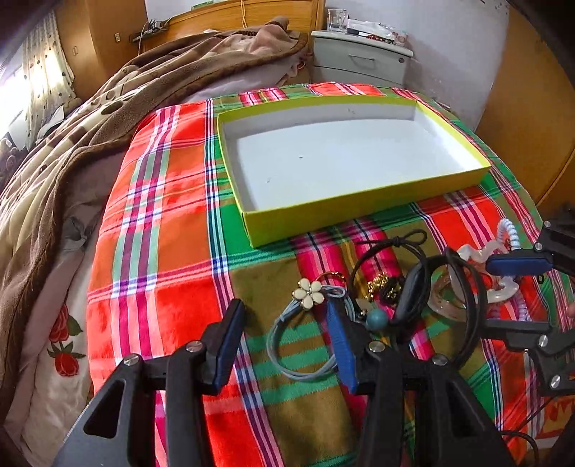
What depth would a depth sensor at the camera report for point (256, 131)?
21.4 centimetres
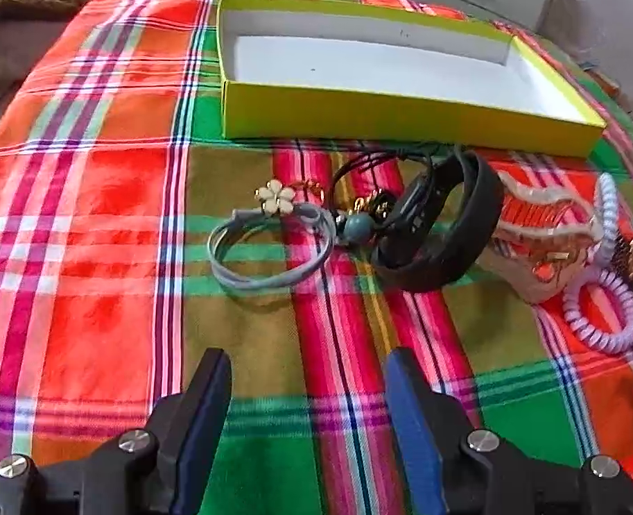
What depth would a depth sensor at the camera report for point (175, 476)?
7.0 centimetres
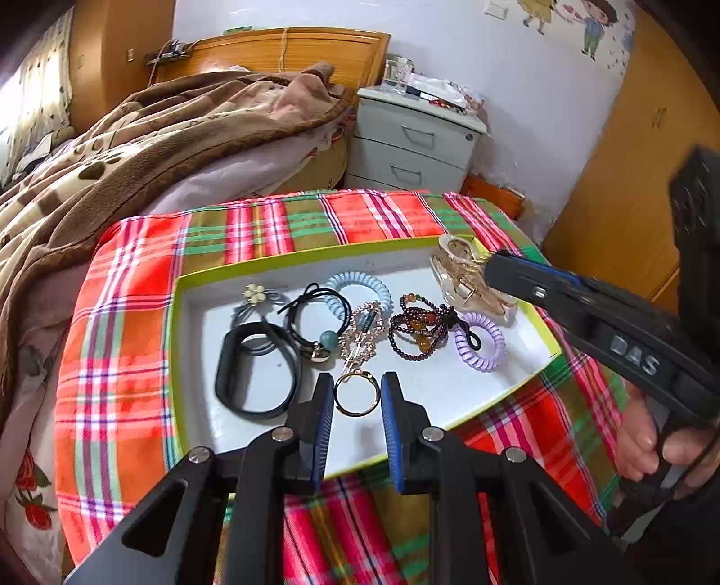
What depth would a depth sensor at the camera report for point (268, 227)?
26.1 centimetres
